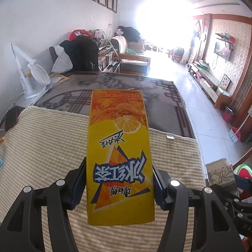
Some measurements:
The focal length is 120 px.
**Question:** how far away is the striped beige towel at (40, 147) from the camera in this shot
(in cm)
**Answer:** 29.9 centimeters

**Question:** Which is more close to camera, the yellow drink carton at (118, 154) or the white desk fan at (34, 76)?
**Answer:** The yellow drink carton

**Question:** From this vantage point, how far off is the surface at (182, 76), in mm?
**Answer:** 2941 millimeters

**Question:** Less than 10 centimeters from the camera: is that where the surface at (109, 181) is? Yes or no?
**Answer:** Yes

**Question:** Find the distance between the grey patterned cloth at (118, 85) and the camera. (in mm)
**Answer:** 580 millimeters

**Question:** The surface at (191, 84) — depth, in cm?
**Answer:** 260.7 centimeters

